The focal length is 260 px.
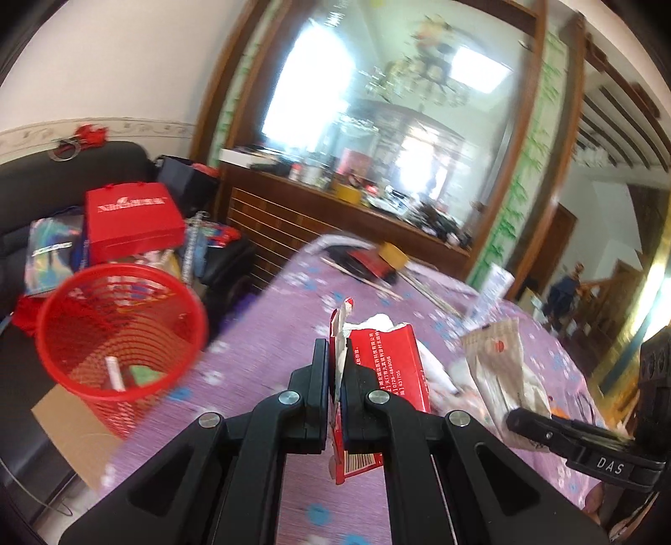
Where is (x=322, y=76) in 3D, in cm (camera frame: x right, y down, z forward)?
(-5.8, -102.7, 101.1)

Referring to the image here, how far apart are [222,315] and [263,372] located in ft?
2.61

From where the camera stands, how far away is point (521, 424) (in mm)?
124

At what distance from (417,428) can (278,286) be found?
37.9 centimetres

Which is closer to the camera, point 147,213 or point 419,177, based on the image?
point 147,213

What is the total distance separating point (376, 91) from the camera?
37.45 inches

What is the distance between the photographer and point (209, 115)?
41.80 inches

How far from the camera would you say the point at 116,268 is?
247 mm

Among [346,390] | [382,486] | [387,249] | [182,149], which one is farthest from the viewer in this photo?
[182,149]

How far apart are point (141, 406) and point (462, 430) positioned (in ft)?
0.77

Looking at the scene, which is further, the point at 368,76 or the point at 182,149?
the point at 182,149

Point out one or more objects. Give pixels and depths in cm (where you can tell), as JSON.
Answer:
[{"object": "red basket", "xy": [122, 336], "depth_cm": 26.2}, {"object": "flattened red carton", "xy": [383, 377]}]

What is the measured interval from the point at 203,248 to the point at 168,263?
7.83 inches

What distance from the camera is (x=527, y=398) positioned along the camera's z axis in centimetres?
13.2

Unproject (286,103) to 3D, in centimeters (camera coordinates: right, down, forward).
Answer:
(-24.9, -92.2, 111.0)

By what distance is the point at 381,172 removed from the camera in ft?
3.50

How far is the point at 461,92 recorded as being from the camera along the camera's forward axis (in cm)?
85.2

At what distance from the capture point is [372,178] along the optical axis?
1.08m
